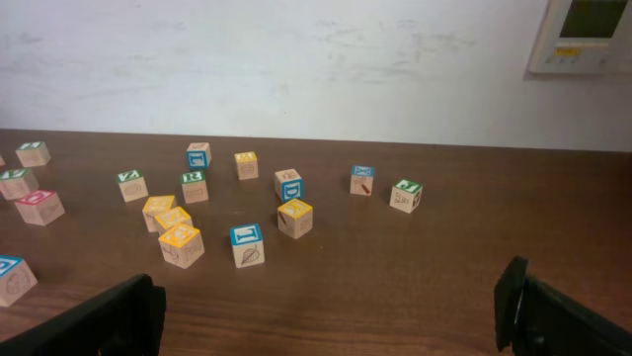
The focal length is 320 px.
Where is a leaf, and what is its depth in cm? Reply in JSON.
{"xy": [251, 253], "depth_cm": 32.9}
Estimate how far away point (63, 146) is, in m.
0.59
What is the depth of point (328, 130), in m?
0.62
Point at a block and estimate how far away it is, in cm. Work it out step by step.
Location: (181, 242)
Edge pixels: (165, 258), (200, 232)
Apparent size = √((200 − 165)² + (258 − 232)²) = 44 px
Physical size ≈ 4.6 cm
Distance = focal length × physical size ÷ apparent size = 320 × 4.6 ÷ 44 = 33.5 cm
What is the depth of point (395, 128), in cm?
60.9
